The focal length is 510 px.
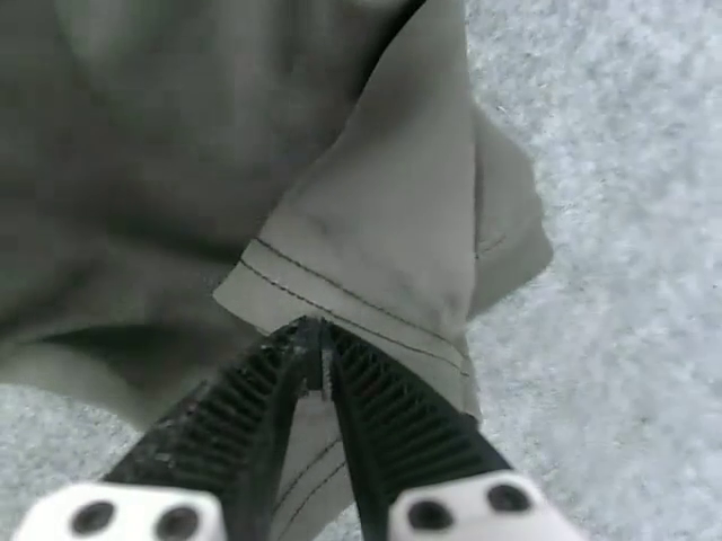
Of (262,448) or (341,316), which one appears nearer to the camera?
(262,448)

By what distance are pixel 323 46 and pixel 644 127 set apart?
10.5 cm

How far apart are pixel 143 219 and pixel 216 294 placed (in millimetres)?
32

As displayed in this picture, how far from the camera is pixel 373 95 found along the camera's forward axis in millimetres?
142

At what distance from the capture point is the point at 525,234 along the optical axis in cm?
16.7

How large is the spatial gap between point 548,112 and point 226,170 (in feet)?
0.336

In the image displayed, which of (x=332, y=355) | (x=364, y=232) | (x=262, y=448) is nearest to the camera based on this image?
(x=262, y=448)

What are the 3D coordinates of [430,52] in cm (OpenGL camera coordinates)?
(2.0, 5.7, -13.7)

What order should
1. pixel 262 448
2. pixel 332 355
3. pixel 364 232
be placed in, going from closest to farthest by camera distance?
1. pixel 262 448
2. pixel 332 355
3. pixel 364 232

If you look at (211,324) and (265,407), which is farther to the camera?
(211,324)

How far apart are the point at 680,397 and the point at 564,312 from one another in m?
0.063

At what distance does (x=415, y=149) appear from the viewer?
14.4 centimetres

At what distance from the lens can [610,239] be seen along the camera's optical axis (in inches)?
6.92

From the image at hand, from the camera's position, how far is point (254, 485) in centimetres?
8.5

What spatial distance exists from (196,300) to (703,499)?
0.223 meters

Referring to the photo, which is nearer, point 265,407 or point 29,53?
point 265,407

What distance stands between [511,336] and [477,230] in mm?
47

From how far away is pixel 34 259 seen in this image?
0.157 metres

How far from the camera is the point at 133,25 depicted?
0.453 ft

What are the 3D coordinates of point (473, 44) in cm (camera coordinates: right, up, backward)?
(3.6, 6.6, -15.5)

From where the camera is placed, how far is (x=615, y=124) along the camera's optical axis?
0.164 m

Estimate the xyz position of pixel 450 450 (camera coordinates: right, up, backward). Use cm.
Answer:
(1.7, -3.2, -8.8)

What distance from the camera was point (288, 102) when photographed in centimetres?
15.0
